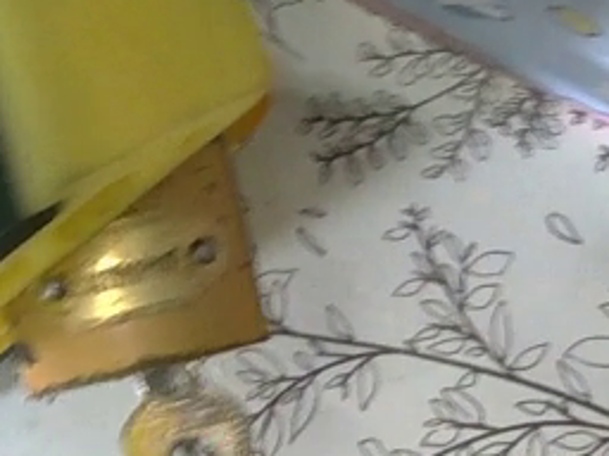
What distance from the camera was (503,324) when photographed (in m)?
0.134

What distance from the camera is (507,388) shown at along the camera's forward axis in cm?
13.3

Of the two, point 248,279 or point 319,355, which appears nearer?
point 248,279

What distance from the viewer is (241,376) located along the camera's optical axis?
0.144 meters

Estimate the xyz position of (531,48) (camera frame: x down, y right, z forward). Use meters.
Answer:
(-0.024, 0.030, 0.120)

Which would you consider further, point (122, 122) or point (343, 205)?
point (343, 205)

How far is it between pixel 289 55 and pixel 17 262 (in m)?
0.070

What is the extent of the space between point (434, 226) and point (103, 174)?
6.3 centimetres

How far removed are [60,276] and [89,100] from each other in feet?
0.086

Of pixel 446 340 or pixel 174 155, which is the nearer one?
pixel 174 155

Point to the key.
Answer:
(193, 450)

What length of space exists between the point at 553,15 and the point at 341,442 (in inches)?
2.71

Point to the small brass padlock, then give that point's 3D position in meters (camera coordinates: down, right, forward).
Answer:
(134,283), at (0.006, -0.020, 0.107)

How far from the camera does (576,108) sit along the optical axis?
0.136 m

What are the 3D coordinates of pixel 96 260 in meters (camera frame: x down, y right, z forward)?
(0.004, -0.024, 0.107)

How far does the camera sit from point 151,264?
10.8cm

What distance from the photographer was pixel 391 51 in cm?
14.5

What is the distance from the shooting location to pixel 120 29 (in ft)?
0.312

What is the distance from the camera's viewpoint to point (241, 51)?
10.8 cm
